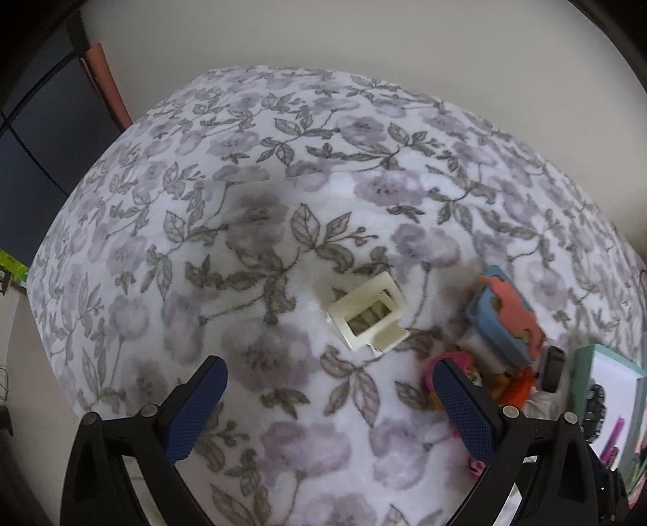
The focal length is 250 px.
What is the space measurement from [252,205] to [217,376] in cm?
17.8

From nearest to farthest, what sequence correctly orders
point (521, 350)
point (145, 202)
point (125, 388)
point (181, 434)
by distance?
point (181, 434) → point (521, 350) → point (125, 388) → point (145, 202)

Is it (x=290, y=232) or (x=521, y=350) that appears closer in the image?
(x=521, y=350)

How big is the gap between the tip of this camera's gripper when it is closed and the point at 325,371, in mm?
53

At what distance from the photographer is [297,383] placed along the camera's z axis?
0.564 ft

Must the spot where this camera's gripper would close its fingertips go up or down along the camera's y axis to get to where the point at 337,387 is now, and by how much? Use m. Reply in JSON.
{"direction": "down", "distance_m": 0.040}

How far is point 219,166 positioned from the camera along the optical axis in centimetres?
25.4

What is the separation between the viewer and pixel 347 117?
28.3 cm

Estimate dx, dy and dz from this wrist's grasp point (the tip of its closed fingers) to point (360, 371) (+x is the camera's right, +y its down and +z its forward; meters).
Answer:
(0.024, 0.029, 0.044)

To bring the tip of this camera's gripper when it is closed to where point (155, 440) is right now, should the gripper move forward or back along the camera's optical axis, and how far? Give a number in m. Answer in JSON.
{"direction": "back", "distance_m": 0.082}

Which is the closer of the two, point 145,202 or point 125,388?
point 125,388

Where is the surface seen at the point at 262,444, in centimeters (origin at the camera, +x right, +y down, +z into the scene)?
(-4.9, 12.0, 15.5)

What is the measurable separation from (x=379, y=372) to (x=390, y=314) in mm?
46

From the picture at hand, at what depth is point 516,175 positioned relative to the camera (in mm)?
250

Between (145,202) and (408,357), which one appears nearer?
(408,357)

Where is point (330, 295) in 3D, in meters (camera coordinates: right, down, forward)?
(0.002, 0.008, 0.196)

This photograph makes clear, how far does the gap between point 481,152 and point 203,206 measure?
1.192 feet

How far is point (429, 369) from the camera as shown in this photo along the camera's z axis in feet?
0.56

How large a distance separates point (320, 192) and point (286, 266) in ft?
0.27

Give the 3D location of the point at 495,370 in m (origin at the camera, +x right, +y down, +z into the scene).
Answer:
(0.125, 0.064, 0.147)

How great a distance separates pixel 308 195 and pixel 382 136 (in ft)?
0.45

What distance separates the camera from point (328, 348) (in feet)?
0.59

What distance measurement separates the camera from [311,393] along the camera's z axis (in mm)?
169

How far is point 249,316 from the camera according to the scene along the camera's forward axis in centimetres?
19.0

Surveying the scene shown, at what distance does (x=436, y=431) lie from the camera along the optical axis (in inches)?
6.12

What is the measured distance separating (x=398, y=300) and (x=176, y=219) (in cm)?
23.6

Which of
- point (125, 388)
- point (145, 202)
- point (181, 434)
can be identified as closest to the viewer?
point (181, 434)
